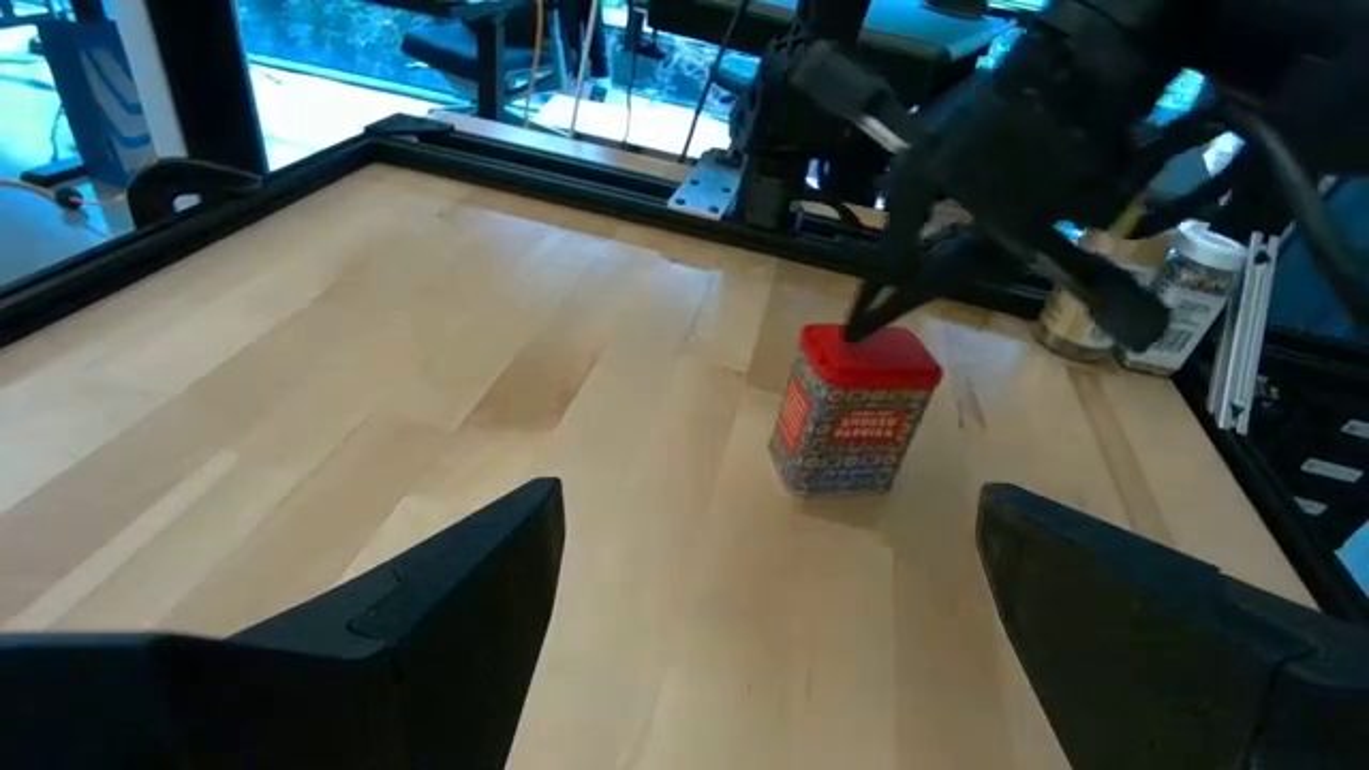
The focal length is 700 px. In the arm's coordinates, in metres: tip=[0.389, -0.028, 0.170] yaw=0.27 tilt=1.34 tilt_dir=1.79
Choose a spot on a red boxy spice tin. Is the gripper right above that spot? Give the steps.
Red boxy spice tin: at (856, 411)
Spot straight below the gripper: below the image
Gap right in the image ≈ 0.089 m
Gap up in the image ≈ 0.194 m
Image right, in the arm's axes = (cos(yaw), sin(yaw)) = (cos(0.27), sin(0.27)) = (0.964, 0.267)
Image up, in the arm's axes = (-sin(yaw), cos(yaw)) = (-0.267, 0.964)
Move = gap right × image right + gap up × image up = 0.089 × (0.964, 0.267) + 0.194 × (-0.267, 0.964) = (0.034, 0.211) m
Goal = tip + move = (0.389, -0.028) + (0.034, 0.211) = (0.423, 0.183) m
Length of the move = √(0.034² + 0.211²) = 0.214 m
Lined up (within 0.02 m)? 0.214 ≥ 0.02, so no
